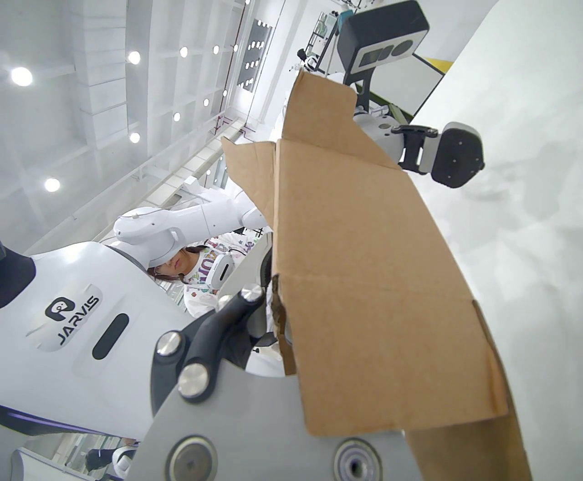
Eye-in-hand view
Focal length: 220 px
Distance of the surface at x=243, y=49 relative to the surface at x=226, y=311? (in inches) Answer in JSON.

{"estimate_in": 302.1}

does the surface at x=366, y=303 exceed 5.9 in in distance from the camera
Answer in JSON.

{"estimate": false}

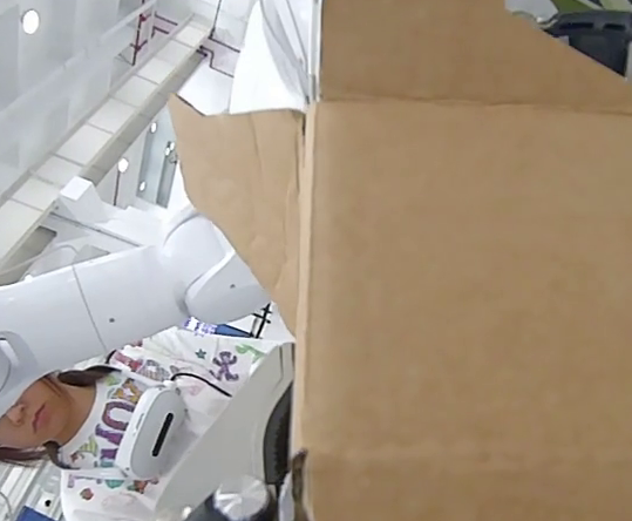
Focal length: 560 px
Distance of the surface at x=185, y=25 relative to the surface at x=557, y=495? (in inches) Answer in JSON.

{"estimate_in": 304.6}

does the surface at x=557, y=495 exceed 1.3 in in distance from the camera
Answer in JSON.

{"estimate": true}

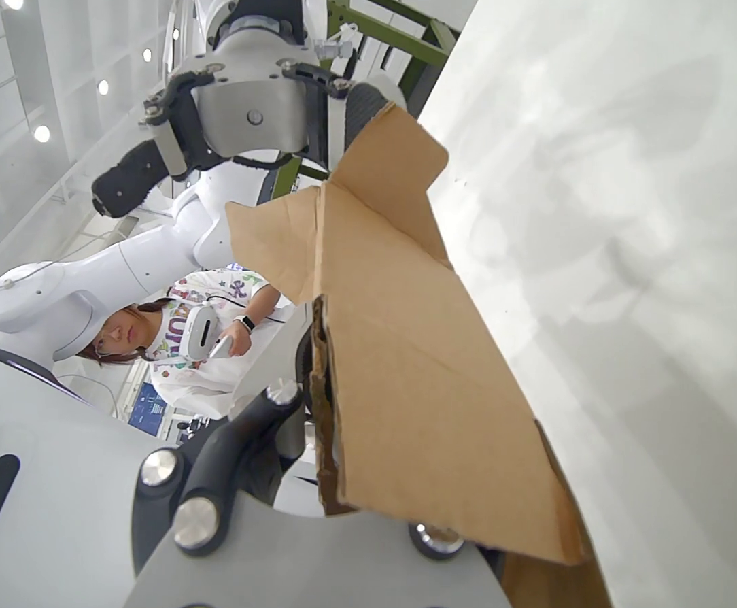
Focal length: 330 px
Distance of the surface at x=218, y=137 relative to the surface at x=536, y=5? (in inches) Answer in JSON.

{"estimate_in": 12.5}

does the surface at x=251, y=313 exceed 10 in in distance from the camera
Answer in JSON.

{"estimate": true}

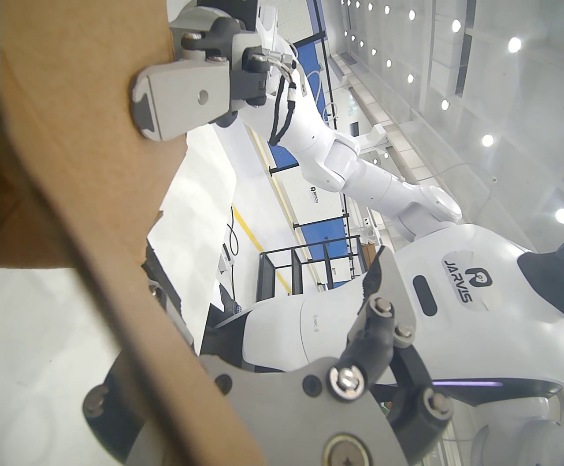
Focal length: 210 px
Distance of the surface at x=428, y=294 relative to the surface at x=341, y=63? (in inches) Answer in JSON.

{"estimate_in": 285.3}

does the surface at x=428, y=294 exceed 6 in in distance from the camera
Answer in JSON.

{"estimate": true}

